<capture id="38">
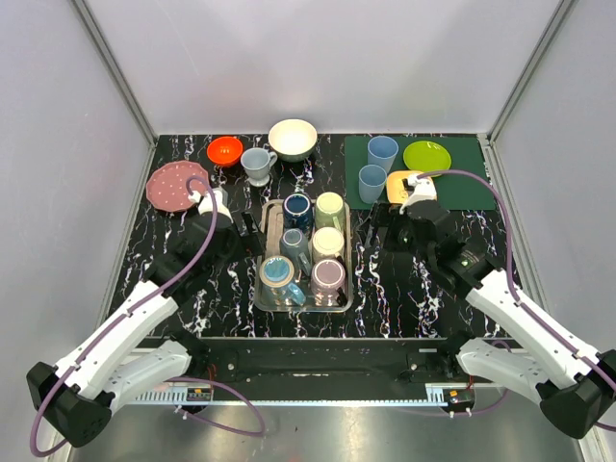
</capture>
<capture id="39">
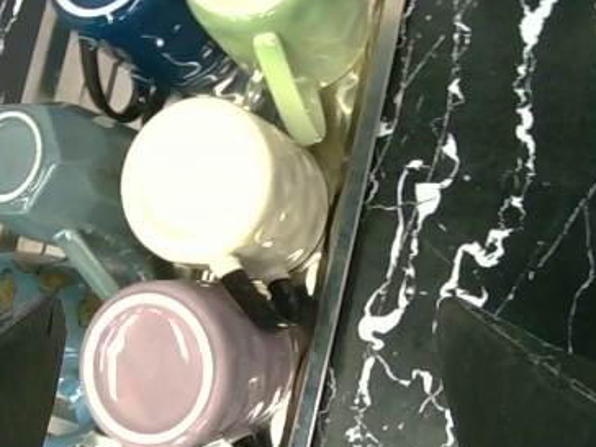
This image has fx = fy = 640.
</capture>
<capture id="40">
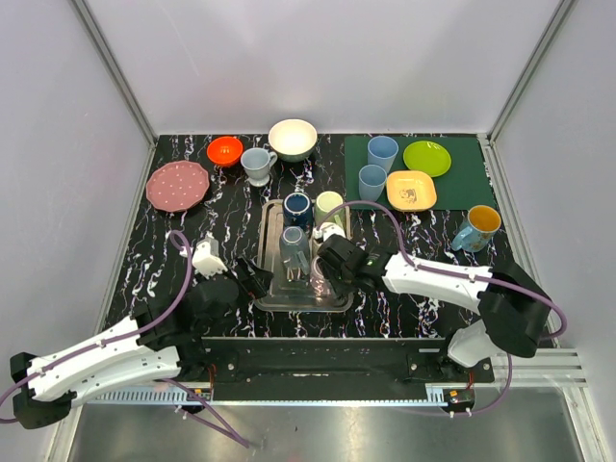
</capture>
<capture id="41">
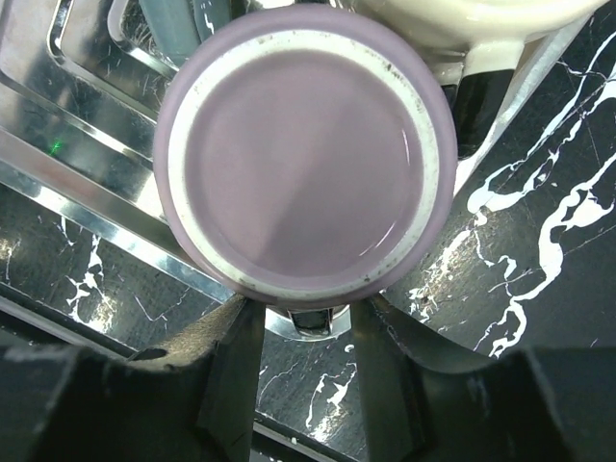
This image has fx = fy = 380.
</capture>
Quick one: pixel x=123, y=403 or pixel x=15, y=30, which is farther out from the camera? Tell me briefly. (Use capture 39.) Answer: Pixel x=15, y=30 is the more distant one.
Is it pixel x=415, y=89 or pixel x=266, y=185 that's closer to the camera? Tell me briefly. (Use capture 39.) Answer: Going with pixel x=266, y=185.
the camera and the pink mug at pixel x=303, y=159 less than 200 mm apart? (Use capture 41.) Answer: Yes.
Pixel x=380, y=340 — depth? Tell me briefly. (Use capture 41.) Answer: 85 mm.
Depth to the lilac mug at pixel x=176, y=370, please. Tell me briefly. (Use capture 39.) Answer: Approximately 293 mm.
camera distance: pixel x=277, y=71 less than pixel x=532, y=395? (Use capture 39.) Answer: No.
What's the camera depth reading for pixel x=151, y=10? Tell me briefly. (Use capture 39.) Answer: Somewhere near 343 mm.
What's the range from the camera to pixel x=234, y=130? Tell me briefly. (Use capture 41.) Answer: Around 95 mm.
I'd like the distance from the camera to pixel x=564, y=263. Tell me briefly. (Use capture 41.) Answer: I'd estimate 192 mm.
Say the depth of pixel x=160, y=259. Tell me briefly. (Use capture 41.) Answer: About 194 mm.
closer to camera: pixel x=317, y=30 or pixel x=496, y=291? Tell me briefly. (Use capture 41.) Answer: The closer one is pixel x=317, y=30.
